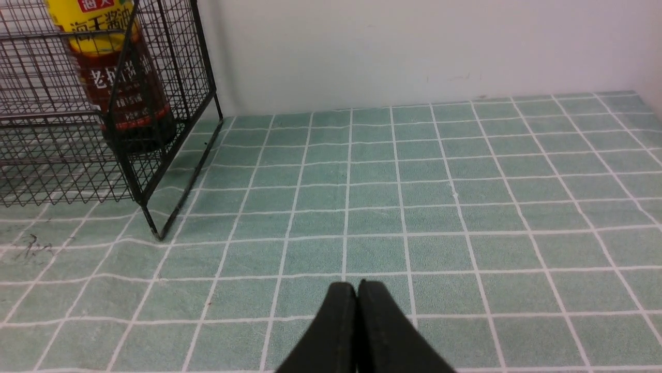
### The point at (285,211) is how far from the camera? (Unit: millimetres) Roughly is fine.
I'd estimate 423 millimeters.

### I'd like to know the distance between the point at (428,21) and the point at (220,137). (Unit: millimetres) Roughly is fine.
My estimate is 270 millimeters.

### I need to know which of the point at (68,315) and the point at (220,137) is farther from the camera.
The point at (220,137) is further.

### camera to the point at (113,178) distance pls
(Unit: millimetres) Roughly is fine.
The camera is 493 millimeters from the point at (113,178).

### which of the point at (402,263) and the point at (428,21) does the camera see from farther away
The point at (428,21) is the farther one.

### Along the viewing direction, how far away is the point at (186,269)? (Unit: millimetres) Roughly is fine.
It's 369 millimeters away.

